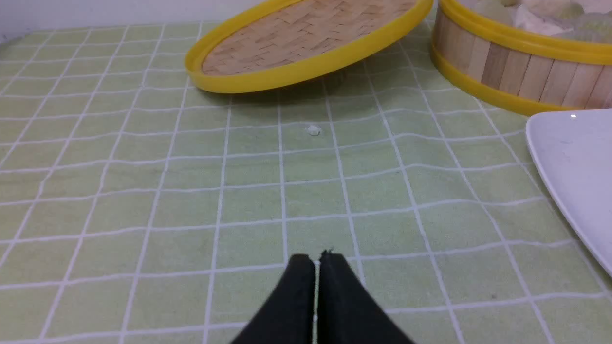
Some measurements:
- camera to the point at (339, 194) distance pls
(Unit: cm)
- About 33.2 centimeters.
- Report the depth value at the plate near (573, 162). (Unit: cm)
- About 33.9 centimeters.
- which is nearer, the point at (146, 44) or the steamer basket near (519, 74)
- The steamer basket near (519, 74).
